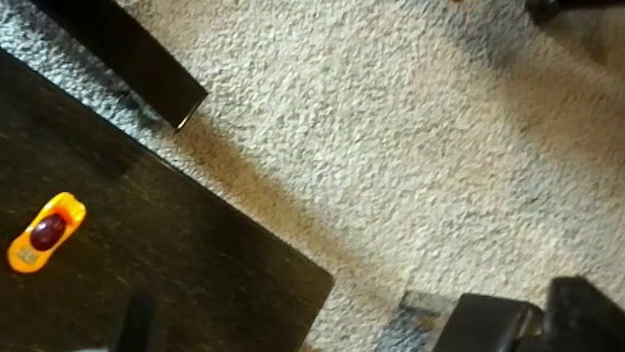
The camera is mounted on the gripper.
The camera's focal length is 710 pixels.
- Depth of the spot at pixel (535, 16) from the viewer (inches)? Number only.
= 53.4
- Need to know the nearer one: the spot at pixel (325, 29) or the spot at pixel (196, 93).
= spot at pixel (196, 93)
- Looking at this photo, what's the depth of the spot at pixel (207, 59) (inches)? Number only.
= 42.7
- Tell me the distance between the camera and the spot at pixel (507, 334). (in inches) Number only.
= 37.5
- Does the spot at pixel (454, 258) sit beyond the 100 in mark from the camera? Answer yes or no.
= no
